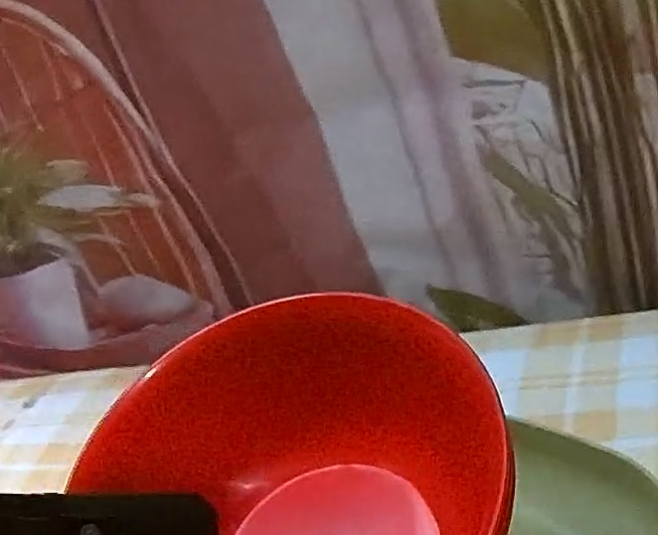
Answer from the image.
[request] Give me the range from the camera to the point at (176, 373). Use mm.
[reply] approximately 207 millimeters
[request] Could you estimate how far the green plate near (594, 514) is from the camera, in mm?
[reply] approximately 218 millimeters
[request] How far does the camera sit from the point at (657, 299), in mm?
[reply] approximately 435 millimeters
[request] When you look at this photo, can you tell me which of the two, the point at (631, 66) or the point at (301, 511), is positioned farther away from the camera that took it?
[reply] the point at (631, 66)
